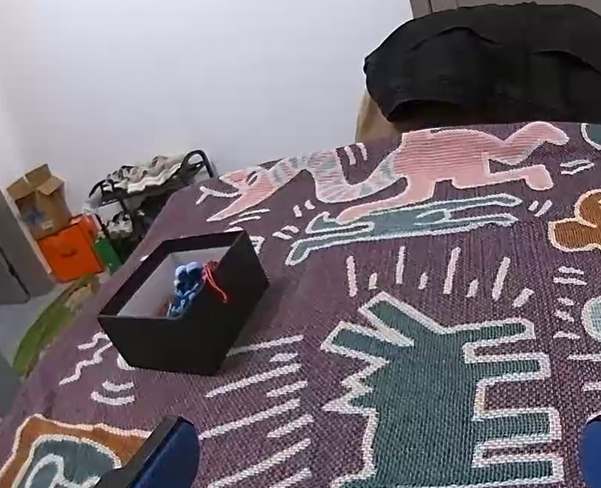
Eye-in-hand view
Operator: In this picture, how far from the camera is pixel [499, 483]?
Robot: 7 in
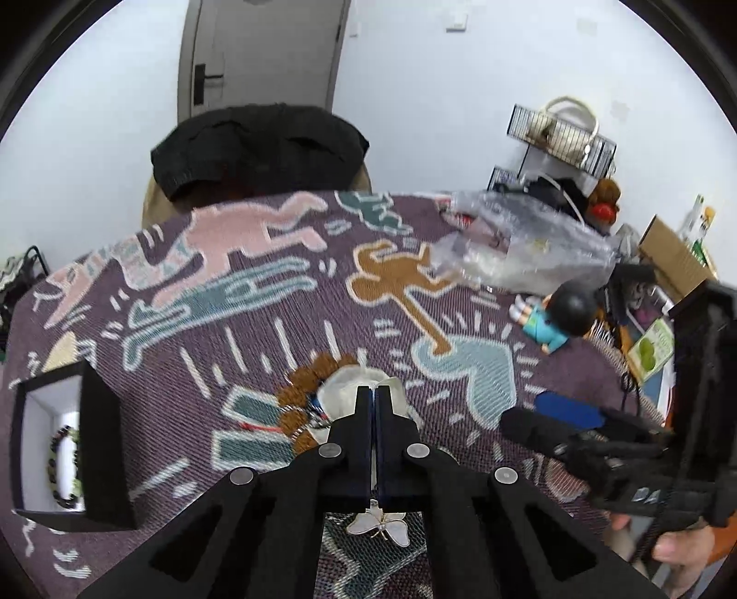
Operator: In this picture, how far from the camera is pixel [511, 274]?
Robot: 11 in
